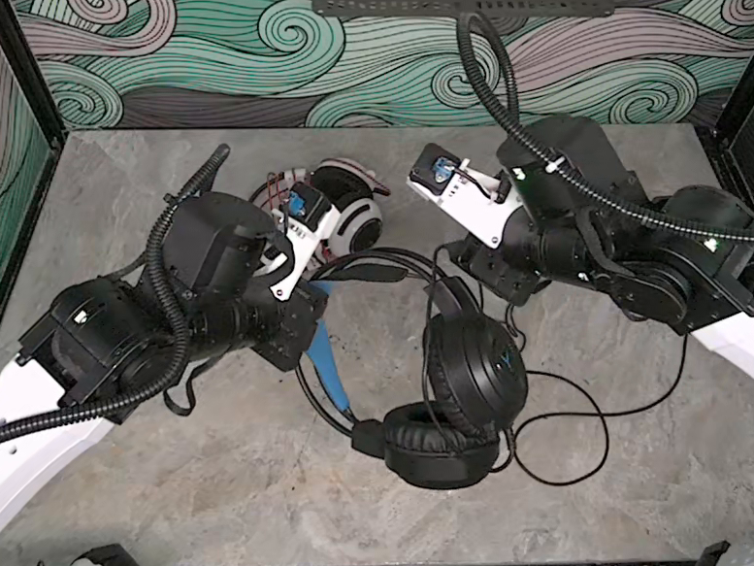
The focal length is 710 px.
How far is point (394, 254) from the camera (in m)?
0.627
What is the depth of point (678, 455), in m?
0.883
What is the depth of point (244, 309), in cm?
54.5
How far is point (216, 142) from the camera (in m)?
1.242
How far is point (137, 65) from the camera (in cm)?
118.0
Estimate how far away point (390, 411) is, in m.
0.625
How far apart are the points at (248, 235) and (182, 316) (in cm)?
6.9
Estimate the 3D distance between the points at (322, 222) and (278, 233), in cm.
9.6
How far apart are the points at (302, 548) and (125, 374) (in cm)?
48.1
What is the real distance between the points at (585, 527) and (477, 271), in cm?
44.9
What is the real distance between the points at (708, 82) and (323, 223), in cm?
91.7
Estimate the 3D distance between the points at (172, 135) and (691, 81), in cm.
91.5
